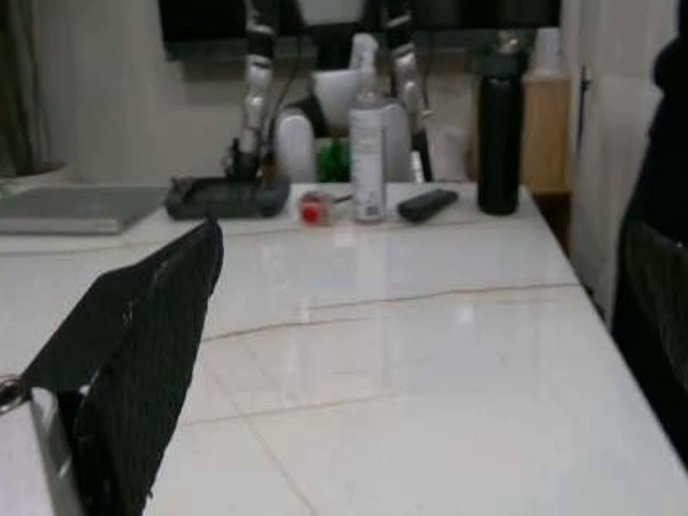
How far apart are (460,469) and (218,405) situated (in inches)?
8.33

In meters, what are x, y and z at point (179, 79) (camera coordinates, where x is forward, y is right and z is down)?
(2.706, -0.928, -0.758)

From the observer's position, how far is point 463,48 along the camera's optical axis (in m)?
2.281

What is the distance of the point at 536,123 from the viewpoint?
6.963ft

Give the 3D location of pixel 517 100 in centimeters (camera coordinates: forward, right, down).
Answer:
(70.6, 26.6, -18.2)

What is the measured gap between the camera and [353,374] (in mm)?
450

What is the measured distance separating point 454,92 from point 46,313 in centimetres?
212.4

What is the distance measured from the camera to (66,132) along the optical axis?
291.3 cm

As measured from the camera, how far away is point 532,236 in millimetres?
688

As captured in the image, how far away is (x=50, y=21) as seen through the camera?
2749mm

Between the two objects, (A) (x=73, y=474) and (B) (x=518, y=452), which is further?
(B) (x=518, y=452)

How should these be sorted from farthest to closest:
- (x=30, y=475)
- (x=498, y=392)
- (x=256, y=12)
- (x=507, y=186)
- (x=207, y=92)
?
(x=207, y=92)
(x=256, y=12)
(x=507, y=186)
(x=498, y=392)
(x=30, y=475)

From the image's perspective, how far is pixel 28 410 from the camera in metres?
0.067

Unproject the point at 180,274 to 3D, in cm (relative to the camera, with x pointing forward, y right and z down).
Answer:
(10.1, -3.4, 0.2)

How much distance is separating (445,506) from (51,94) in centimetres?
322.8

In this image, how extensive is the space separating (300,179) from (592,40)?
4.851ft

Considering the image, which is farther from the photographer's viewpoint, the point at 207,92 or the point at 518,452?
the point at 207,92

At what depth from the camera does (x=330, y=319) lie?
533 mm

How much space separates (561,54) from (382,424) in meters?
2.134

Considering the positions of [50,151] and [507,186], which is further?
[50,151]

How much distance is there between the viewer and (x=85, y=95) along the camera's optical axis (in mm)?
2831

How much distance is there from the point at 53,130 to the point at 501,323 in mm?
3157

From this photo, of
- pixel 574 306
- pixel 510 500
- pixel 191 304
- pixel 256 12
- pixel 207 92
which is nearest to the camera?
pixel 191 304
